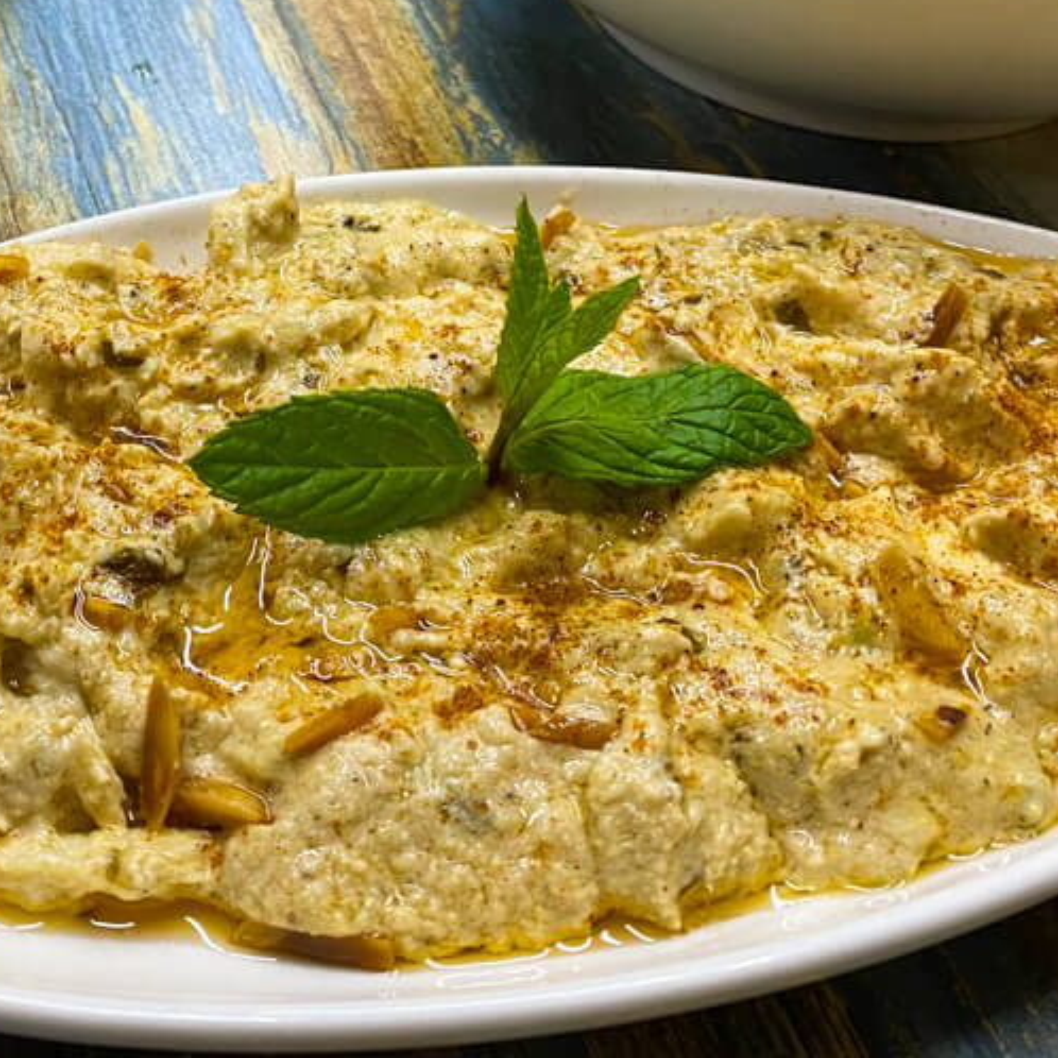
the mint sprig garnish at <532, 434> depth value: 34 cm.
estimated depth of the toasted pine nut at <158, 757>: 31 cm.
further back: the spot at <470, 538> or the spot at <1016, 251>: The spot at <1016, 251>.
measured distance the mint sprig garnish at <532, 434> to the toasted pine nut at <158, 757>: 7 cm.
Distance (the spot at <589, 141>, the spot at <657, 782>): 18 cm.
